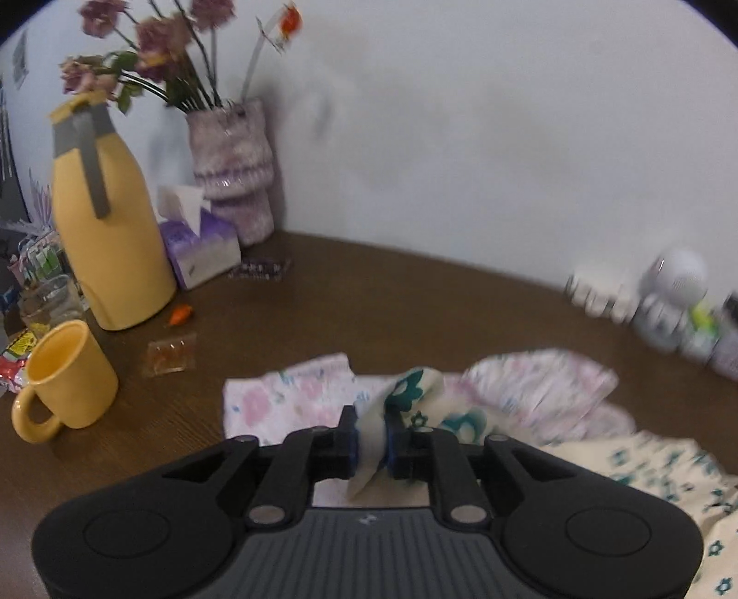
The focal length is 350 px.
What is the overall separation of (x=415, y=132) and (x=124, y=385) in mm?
494

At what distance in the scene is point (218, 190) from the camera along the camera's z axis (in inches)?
17.38

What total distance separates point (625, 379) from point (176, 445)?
46.9cm

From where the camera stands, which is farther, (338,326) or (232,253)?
(232,253)

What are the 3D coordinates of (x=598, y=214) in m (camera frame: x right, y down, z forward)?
(0.330, -0.156, 0.382)

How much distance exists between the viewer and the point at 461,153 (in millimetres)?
425

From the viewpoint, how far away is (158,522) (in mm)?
49

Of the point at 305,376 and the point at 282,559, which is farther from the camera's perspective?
the point at 305,376

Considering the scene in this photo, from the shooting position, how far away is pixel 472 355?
33.9cm

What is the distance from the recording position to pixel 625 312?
0.374 metres

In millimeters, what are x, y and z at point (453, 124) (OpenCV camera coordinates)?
(125, -277, 407)

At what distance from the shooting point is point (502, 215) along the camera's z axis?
1.447ft

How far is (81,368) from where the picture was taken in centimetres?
25.1

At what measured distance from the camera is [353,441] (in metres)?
0.102

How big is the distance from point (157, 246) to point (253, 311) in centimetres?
16.0

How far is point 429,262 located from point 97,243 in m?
0.434

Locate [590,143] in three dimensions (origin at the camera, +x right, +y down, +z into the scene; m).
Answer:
(0.300, -0.241, 0.334)

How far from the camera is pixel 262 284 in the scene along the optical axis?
441mm

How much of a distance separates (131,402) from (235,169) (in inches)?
13.27

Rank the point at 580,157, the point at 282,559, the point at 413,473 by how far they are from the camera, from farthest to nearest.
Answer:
1. the point at 580,157
2. the point at 413,473
3. the point at 282,559

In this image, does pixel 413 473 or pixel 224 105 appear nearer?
pixel 413 473

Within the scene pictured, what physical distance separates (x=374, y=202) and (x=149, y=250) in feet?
1.082

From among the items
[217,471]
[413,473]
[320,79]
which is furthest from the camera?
[320,79]
